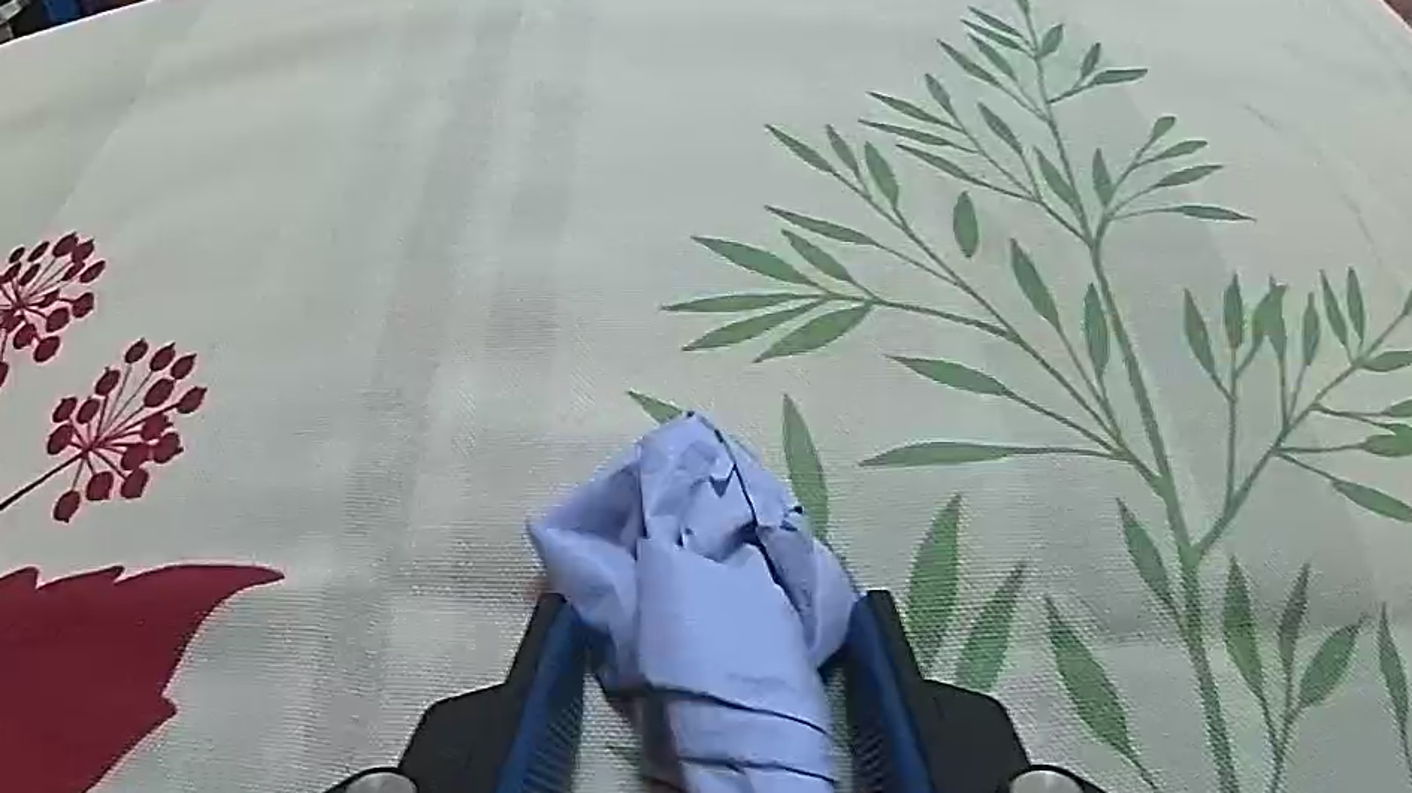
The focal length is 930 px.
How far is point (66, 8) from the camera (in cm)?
133.0
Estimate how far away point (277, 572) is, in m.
0.136
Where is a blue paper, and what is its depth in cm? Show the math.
Pixel: (685, 553)
Opposite edges: (642, 736), (844, 632)
Apparent span = sqrt((844 - 642)^2 + (736 - 632)^2) = 227 px
Actual span: about 2.9 cm
Depth = focal length * actual span / apparent span = 930 * 2.9 / 227 = 11.9 cm
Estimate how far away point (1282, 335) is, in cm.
16.3
